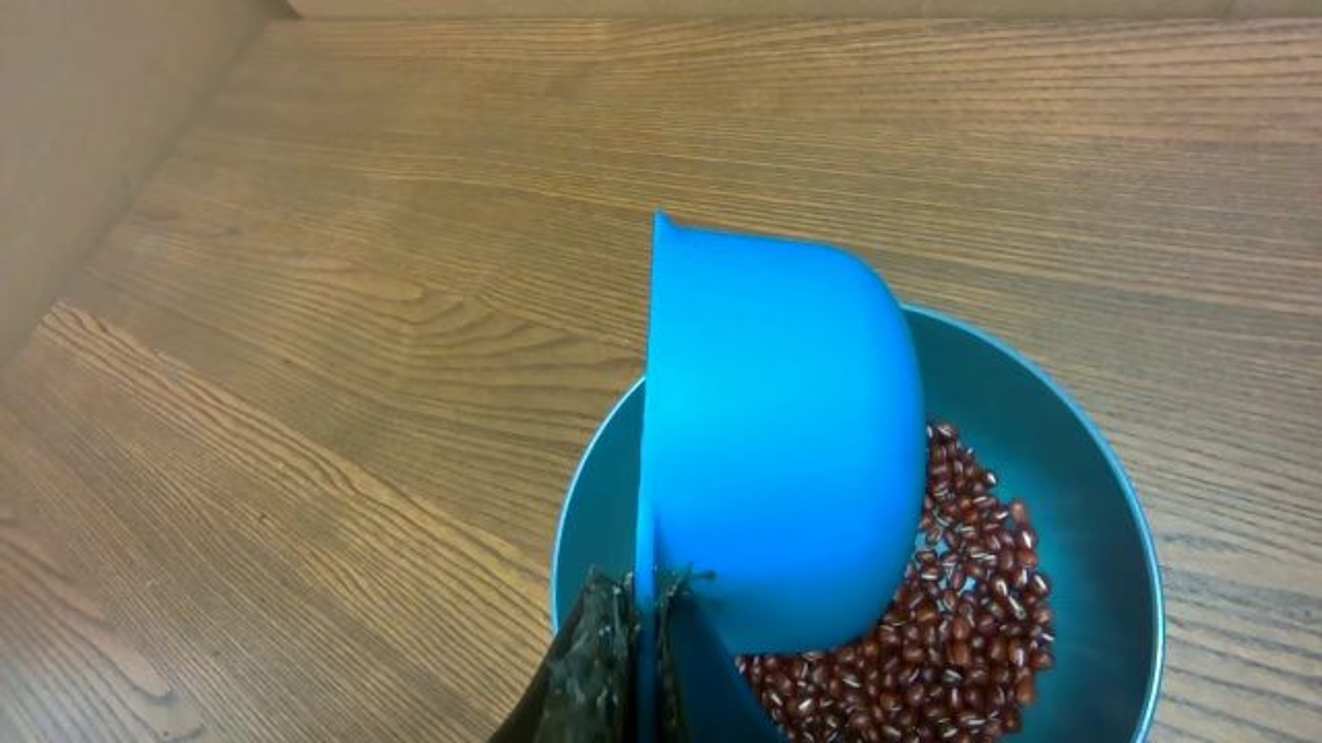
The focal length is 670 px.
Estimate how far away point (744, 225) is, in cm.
37.9
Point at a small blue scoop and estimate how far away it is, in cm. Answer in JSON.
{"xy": [781, 405], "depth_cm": 9.7}
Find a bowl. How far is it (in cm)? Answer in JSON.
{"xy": [1029, 432], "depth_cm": 20.0}
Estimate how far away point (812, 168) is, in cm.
37.8
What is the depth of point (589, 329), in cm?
38.9
